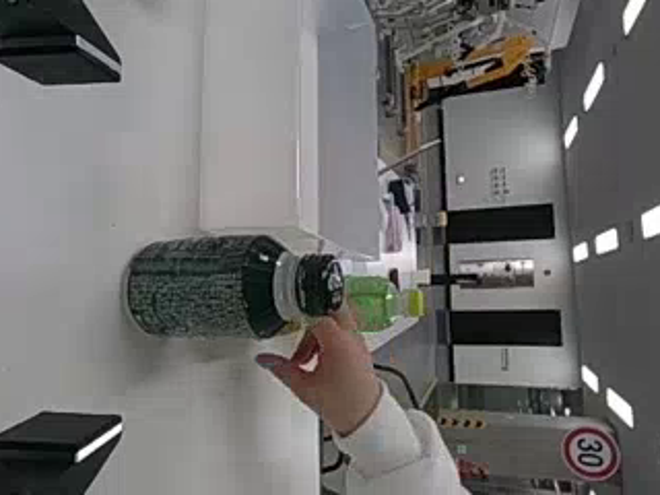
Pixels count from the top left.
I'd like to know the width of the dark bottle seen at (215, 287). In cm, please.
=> 6.1 cm
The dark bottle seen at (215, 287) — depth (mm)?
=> 258 mm
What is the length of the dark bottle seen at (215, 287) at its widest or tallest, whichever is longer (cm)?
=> 13.5 cm
